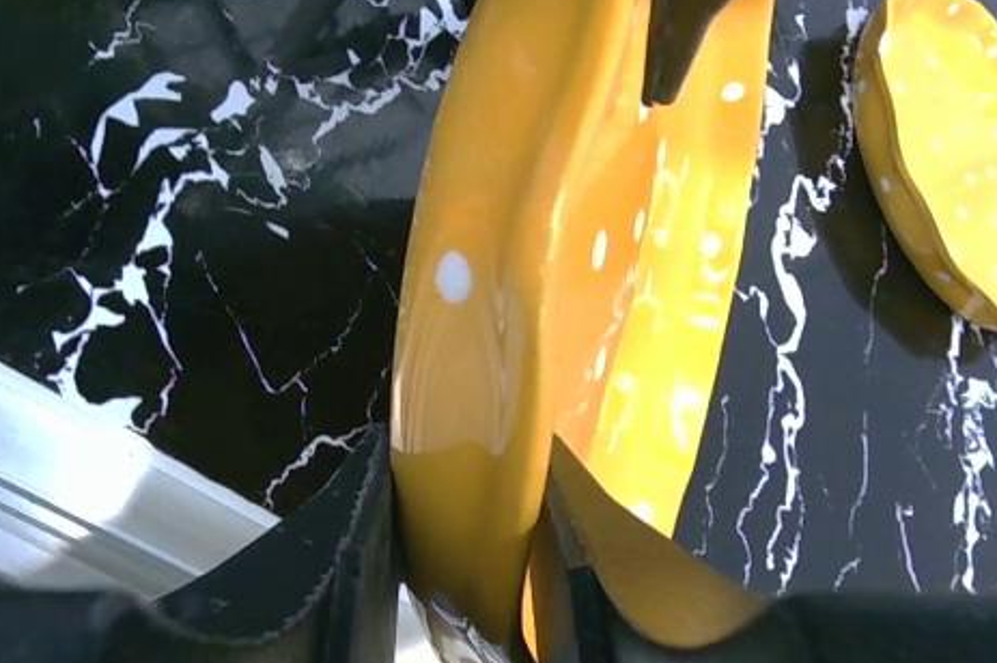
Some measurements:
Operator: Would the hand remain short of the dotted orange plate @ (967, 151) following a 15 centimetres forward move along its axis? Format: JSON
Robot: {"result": true}
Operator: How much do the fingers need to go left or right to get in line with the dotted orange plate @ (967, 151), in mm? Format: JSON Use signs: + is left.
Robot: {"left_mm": -259}
